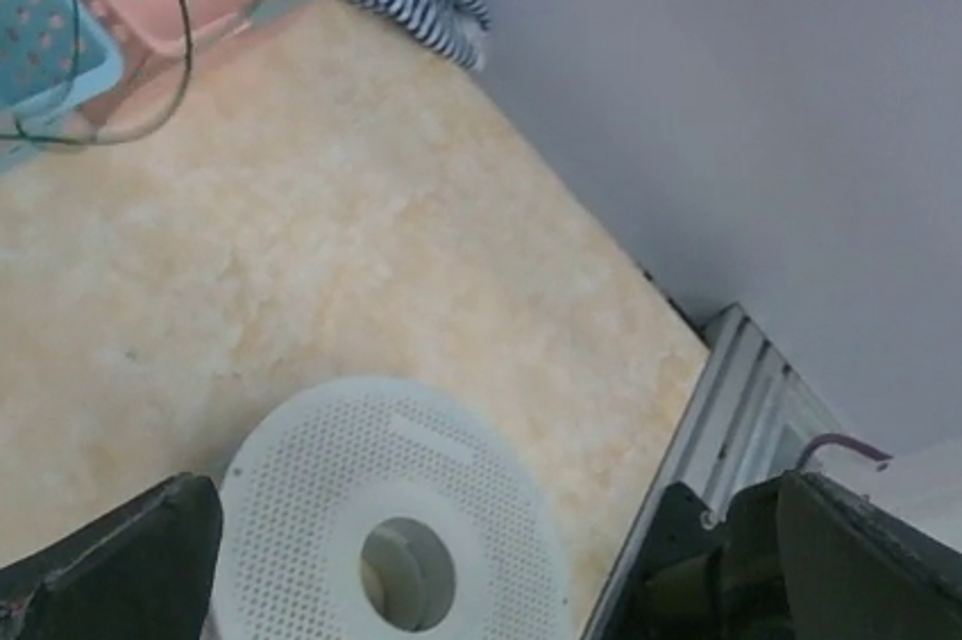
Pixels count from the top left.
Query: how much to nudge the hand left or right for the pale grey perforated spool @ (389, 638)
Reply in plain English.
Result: The TCP must translate sideways to align with the pale grey perforated spool @ (389, 638), by 1.9 in left.
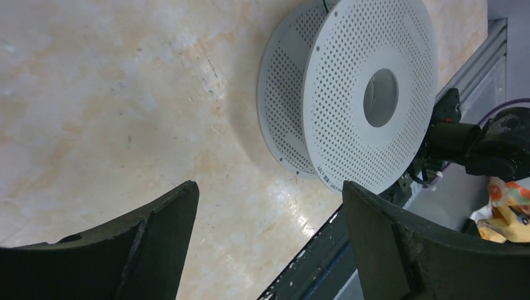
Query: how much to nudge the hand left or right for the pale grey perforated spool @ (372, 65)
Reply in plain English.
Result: The TCP must translate sideways to align with the pale grey perforated spool @ (372, 65), by 3.5 in right.
